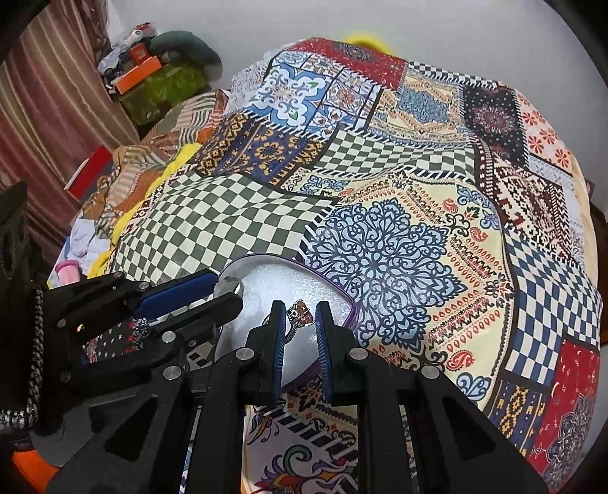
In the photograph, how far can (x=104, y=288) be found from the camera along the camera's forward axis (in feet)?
0.366

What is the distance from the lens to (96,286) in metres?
0.110

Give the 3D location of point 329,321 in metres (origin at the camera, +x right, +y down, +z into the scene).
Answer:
(0.014, 0.031, 0.100)

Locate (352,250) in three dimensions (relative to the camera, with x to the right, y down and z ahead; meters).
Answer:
(0.043, 0.000, 0.178)

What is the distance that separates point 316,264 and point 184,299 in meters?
0.102

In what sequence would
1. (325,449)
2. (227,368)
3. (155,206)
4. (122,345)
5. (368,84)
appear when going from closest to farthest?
1. (227,368)
2. (325,449)
3. (122,345)
4. (155,206)
5. (368,84)

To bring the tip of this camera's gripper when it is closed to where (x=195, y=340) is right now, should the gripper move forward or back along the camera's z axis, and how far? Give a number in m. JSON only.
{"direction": "back", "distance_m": 0.025}

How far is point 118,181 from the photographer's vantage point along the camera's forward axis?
1.954ft

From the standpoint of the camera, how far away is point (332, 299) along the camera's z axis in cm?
14.1

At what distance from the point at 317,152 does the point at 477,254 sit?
24.1cm

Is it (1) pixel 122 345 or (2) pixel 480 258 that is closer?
(2) pixel 480 258

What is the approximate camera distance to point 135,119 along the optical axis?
1.132 metres

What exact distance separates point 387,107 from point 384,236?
30.0 cm

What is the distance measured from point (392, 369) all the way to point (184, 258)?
208 mm

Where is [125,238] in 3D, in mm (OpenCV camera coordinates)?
(-233, -17, 259)

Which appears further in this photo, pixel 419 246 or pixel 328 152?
pixel 328 152

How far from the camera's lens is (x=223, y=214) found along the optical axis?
0.781ft

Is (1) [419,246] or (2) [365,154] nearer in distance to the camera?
(1) [419,246]

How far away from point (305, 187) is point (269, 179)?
4.6 cm

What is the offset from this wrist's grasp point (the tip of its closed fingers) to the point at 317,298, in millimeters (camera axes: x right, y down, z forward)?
(12, -7, 17)

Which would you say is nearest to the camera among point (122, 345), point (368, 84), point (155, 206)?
point (122, 345)

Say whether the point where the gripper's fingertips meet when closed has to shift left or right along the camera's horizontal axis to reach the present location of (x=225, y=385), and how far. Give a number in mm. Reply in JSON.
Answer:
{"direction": "left", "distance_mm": 23}

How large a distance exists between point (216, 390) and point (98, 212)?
0.795m

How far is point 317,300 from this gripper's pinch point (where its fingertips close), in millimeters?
21

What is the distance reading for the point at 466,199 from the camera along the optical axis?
0.170 metres

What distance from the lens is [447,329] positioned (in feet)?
0.396

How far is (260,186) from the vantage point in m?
0.261
